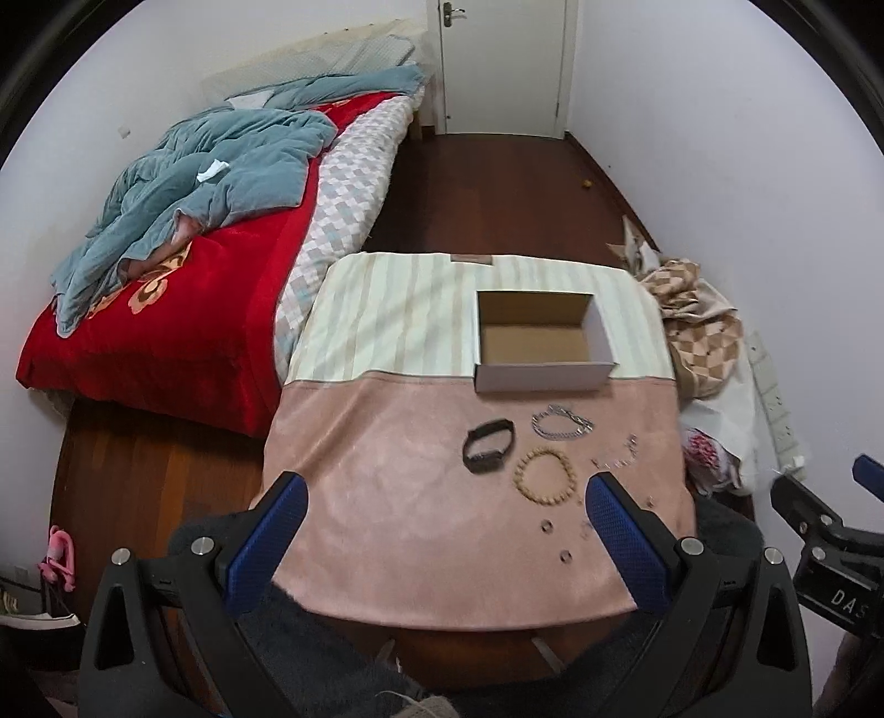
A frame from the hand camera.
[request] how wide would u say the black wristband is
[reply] 62 millimetres
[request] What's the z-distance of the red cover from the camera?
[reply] 478 millimetres
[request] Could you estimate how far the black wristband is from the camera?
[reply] 396 millimetres
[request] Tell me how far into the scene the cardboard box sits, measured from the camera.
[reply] 485 millimetres
